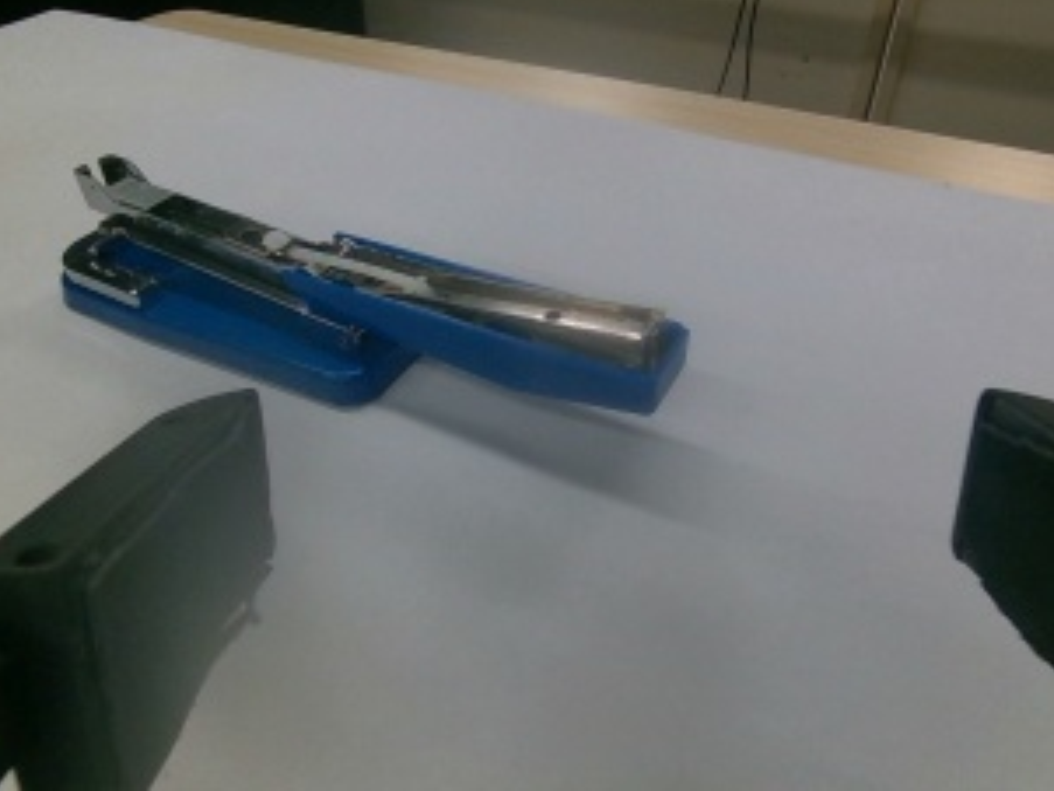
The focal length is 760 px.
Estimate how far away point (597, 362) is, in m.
0.178
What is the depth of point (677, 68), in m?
1.427
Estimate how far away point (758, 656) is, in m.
0.157
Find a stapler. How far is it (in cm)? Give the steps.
Pixel: (313, 313)
Endpoints: (341, 402), (385, 247)
Size in pixels = √((385 − 341)² + (402 − 247)²) = 161 px
Physical size ≈ 4.6 cm
Distance = focal length × physical size / size in pixels = 760 × 4.6 / 161 = 21.7 cm
